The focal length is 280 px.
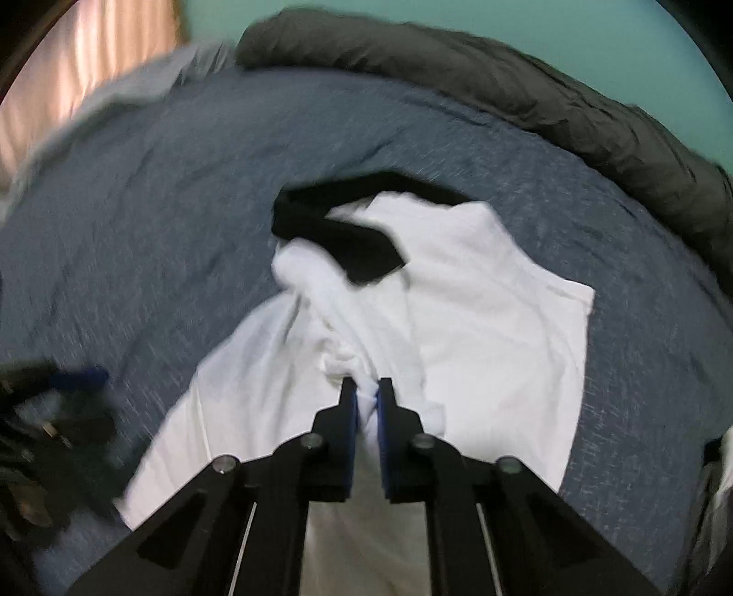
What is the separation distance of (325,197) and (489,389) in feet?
0.62

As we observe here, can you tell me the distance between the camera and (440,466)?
0.237ft

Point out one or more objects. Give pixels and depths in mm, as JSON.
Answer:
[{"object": "white T-shirt", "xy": [481, 321], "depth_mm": 172}]

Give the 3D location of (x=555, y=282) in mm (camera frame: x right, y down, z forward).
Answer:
(173, -30, 212)

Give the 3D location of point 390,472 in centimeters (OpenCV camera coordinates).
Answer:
(0.8, 4.7, 7.5)

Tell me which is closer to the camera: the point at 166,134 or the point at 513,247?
the point at 513,247

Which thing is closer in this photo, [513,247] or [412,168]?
[513,247]

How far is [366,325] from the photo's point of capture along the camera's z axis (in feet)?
0.51

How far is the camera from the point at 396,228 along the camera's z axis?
0.21 metres

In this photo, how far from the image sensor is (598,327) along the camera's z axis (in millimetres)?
201

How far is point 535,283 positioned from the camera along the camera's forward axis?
0.682 feet

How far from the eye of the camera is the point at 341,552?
0.11 meters

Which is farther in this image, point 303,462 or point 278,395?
point 278,395

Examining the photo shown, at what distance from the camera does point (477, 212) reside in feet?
0.67

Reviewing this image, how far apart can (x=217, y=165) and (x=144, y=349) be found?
258 millimetres

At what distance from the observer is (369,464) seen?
118 millimetres

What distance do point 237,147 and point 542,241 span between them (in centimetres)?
40.9

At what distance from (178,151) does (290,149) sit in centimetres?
21.2
